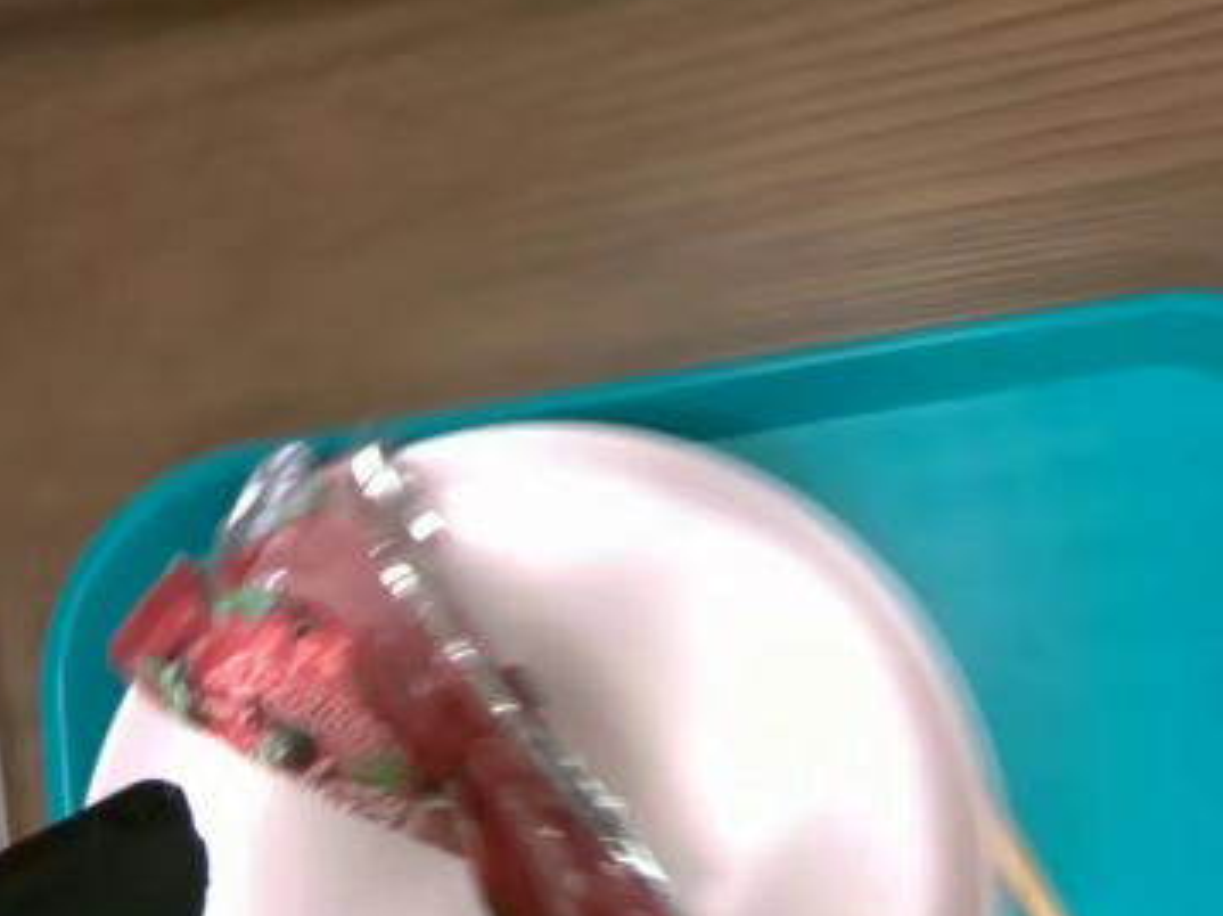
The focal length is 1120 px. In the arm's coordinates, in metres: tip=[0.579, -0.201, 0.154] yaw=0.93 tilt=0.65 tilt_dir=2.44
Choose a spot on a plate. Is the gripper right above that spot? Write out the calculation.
Plate: at (722, 640)
Spot straight below the gripper: (703, 742)
Gap right in the picture: about 0.003 m
Gap up in the picture: about 0.021 m
Picture right, in the arm's axes = (cos(yaw), sin(yaw)) = (cos(0.93), sin(0.93)) = (0.598, 0.802)
Picture up, in the arm's axes = (-sin(yaw), cos(yaw)) = (-0.802, 0.598)
Move = gap right * picture right + gap up * picture up = 0.003 * (0.598, 0.802) + 0.021 * (-0.802, 0.598) = (-0.015, 0.015) m
Target = tip + move = (0.579, -0.201) + (-0.015, 0.015) = (0.564, -0.186) m
Length of the move = sqrt((-0.015)^2 + 0.015^2) = 0.021 m
Lined up (within 0.02 m)? 0.021 >= 0.02, so no
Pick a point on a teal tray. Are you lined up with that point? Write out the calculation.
Teal tray: at (1043, 452)
Spot straight below the gripper: (703, 742)
Gap right in the picture: about 0.077 m
Gap up in the picture: about 0.065 m
Picture right, in the arm's axes = (cos(yaw), sin(yaw)) = (cos(0.93), sin(0.93)) = (0.598, 0.802)
Picture up, in the arm's axes = (-sin(yaw), cos(yaw)) = (-0.802, 0.598)
Move = gap right * picture right + gap up * picture up = 0.077 * (0.598, 0.802) + 0.065 * (-0.802, 0.598) = (-0.006, 0.101) m
Target = tip + move = (0.579, -0.201) + (-0.006, 0.101) = (0.573, -0.100) m
Length of the move = sqrt((-0.006)^2 + 0.101^2) = 0.101 m
Lined up (within 0.02 m)? 0.101 >= 0.02, so no
